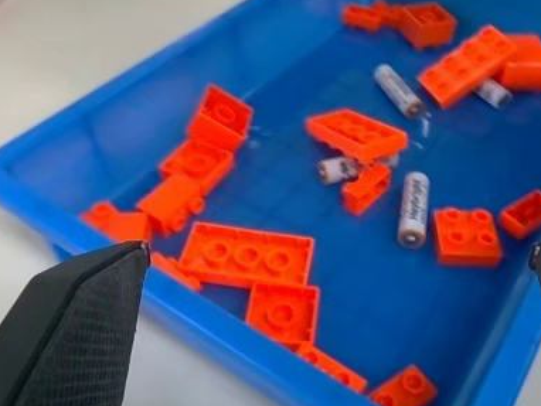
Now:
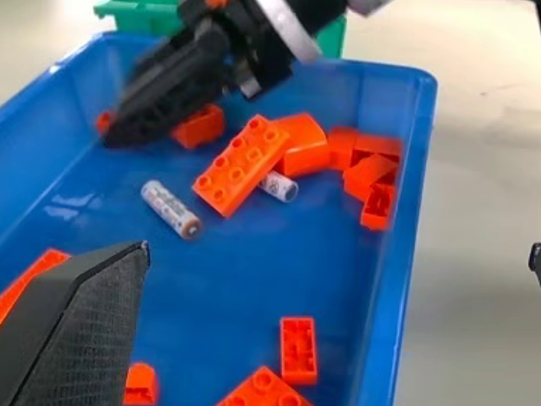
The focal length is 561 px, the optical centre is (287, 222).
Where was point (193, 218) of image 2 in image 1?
[417, 100]
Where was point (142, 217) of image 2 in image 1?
[372, 93]
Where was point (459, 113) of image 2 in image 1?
out of view
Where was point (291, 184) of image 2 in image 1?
[505, 93]
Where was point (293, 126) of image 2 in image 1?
[521, 43]
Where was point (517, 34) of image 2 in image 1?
out of view
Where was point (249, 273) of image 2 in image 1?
[455, 153]
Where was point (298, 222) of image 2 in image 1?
[504, 126]
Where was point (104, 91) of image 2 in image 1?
out of view
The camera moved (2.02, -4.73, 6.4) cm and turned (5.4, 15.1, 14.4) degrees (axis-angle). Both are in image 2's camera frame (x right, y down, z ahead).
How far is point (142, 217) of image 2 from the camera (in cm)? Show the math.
Same point in image 1: (372, 93)
Lens distortion: small
With the camera's turn undone = (372, 93) rotated by (-5.4, -15.1, -14.4) degrees = (197, 149)
Disparity in y = 149 - 217 = -68 px
Pixels from centre = 149 - 222 = -73 px
Depth = (focal length · move down - pixels from centre · move ahead) / disparity = (561 · (-4.73) - (-73) · 6.4) / (-68) = (-2653.53 - (-467.2)) / (-68) = -2186.33 / (-68) = 32.2 cm
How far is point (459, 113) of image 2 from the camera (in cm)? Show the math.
Same point in image 1: out of view, so can't triangulate
Depth by eye ≈ 41.8 cm
